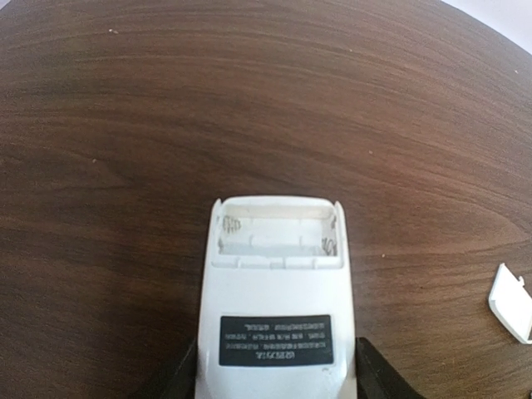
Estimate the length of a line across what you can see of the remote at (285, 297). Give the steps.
True size ≈ 5.3 cm
Edge pixels: (201, 297), (352, 297)
Size in the image = 352 - 201 = 151 px
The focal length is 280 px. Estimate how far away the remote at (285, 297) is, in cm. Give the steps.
Distance from the camera = focal length × true size / size in the image = 280 × 5.3 / 151 = 9.8 cm
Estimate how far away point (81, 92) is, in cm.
14.5
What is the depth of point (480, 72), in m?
0.24
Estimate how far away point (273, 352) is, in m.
0.08
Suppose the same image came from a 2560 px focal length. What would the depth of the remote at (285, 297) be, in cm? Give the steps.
Distance from the camera = focal length × true size / size in the image = 2560 × 5.3 / 151 = 89.9 cm
